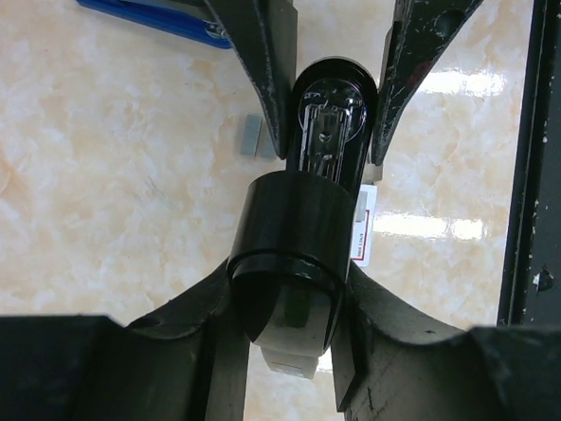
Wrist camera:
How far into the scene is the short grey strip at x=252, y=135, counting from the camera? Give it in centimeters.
About 32 cm.

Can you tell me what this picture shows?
A close-up view of black gripper parts around a shiny black object with a metal piece, above a pale speckled surface with a few small items on it.

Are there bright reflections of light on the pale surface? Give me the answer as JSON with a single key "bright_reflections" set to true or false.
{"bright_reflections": true}

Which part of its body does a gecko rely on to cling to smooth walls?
A gecko clings to smooth walls with the sticky pads on its toes.

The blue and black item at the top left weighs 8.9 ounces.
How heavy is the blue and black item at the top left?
It weighs 8.9 ounces.

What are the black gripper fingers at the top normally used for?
Grasping and holding objects

